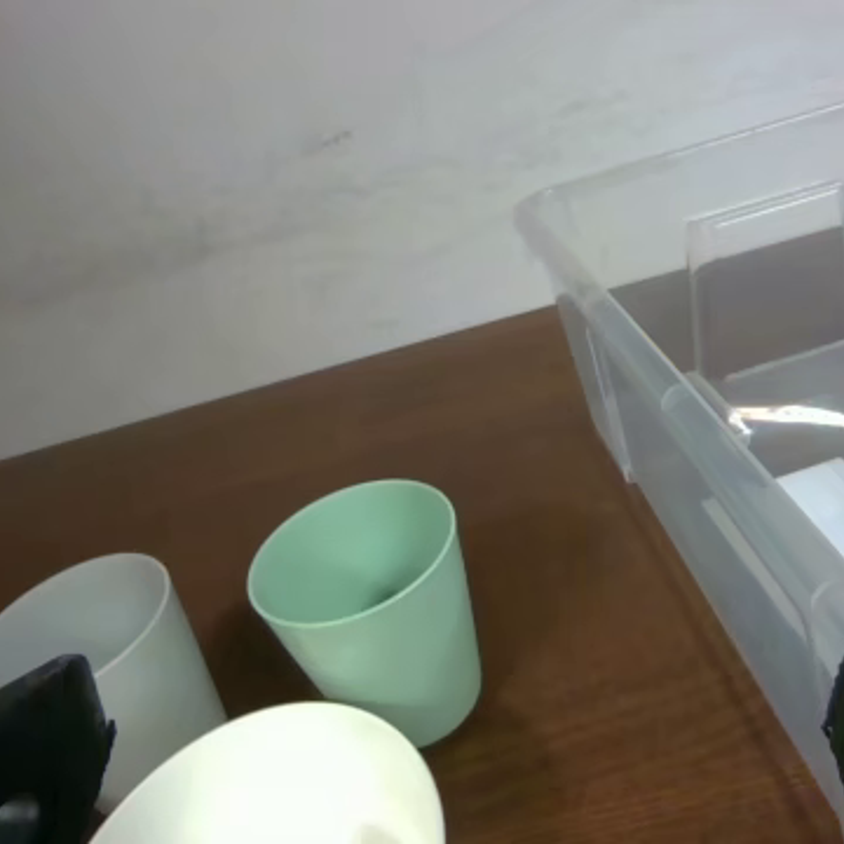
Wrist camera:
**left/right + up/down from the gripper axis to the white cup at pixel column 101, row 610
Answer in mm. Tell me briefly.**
It's 155mm left and 136mm down in the gripper's frame.

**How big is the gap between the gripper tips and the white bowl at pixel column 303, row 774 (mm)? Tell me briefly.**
Close to 203mm.

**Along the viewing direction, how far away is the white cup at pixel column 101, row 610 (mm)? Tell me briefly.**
That's 315mm.

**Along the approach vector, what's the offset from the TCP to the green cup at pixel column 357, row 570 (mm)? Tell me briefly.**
Looks like 187mm.

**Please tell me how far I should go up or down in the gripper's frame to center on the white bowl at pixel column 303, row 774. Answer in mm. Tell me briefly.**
It's 156mm down in the gripper's frame.

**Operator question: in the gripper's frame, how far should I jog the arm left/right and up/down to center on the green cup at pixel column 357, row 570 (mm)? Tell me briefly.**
Go 49mm left and 122mm down.

